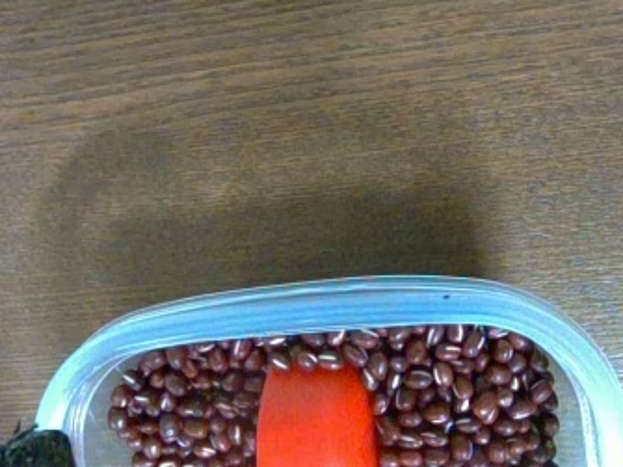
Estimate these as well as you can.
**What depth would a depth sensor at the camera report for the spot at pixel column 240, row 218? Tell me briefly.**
23.4 centimetres.

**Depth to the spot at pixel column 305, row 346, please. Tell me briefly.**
The spot at pixel column 305, row 346 sits about 17.8 centimetres away.

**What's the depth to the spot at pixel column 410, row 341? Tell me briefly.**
It's roughly 17.1 centimetres from the lens.

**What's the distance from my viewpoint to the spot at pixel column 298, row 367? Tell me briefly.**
Depth: 17.8 centimetres.

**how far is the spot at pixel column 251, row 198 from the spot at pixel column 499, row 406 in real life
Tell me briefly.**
11.8 centimetres or so.

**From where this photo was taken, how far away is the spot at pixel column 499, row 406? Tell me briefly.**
Close to 17.0 centimetres.

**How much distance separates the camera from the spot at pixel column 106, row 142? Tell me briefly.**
24.3 centimetres, roughly.

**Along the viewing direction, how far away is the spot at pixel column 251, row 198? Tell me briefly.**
Roughly 23.3 centimetres.

